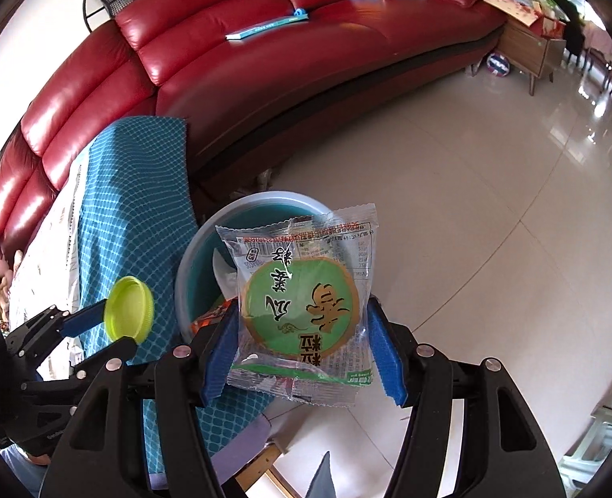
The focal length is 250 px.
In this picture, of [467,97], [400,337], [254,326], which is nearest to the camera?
[400,337]

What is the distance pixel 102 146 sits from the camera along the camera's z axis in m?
0.356

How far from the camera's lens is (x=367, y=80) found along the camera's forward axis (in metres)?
0.610

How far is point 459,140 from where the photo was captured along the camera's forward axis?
74.2cm

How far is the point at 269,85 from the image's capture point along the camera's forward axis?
504 mm

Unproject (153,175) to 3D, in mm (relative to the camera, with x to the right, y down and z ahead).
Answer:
(-272, -130, 363)

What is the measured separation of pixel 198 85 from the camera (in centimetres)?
53.5

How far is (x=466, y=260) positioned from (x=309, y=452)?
69.6cm

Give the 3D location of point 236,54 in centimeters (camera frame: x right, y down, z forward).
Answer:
(-21.1, -59.0, 55.3)

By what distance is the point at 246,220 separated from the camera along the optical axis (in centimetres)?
32.1

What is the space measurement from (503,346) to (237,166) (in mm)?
911

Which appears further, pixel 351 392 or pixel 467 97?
pixel 467 97

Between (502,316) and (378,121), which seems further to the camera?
(378,121)

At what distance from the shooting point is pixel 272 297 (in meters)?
0.104

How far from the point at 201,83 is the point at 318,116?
1.174ft

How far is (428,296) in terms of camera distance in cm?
59.7

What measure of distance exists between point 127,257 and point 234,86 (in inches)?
19.30

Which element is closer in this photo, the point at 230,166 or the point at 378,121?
the point at 230,166

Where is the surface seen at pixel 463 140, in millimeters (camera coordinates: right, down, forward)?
(610, -412, 738)

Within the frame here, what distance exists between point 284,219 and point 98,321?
0.243 metres

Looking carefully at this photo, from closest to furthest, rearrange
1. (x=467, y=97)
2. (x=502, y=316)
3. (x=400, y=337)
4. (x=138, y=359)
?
1. (x=400, y=337)
2. (x=138, y=359)
3. (x=502, y=316)
4. (x=467, y=97)

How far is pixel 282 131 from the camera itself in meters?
0.632

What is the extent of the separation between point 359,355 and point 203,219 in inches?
29.88
